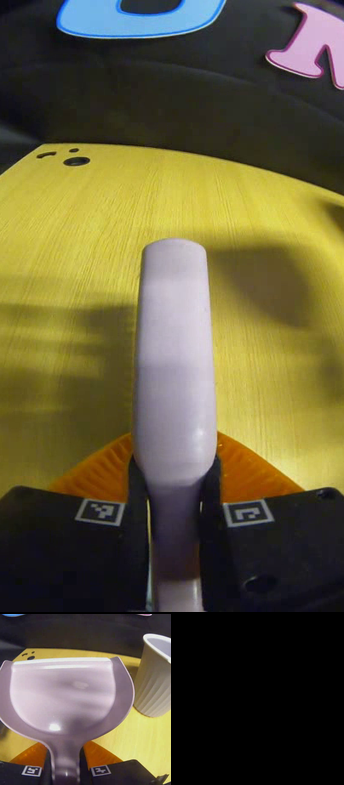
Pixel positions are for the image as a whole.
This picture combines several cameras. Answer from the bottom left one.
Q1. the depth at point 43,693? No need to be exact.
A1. It's 15 cm away.

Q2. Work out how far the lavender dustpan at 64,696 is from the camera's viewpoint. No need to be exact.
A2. Roughly 16 cm.

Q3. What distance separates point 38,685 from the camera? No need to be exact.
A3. 16 cm, roughly.

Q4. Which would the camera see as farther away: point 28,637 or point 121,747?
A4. Farther: point 28,637

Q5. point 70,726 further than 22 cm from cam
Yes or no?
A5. no

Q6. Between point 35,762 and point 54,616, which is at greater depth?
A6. Point 54,616 is more distant.

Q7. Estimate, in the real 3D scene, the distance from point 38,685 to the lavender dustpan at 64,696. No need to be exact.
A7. About 4 cm apart.

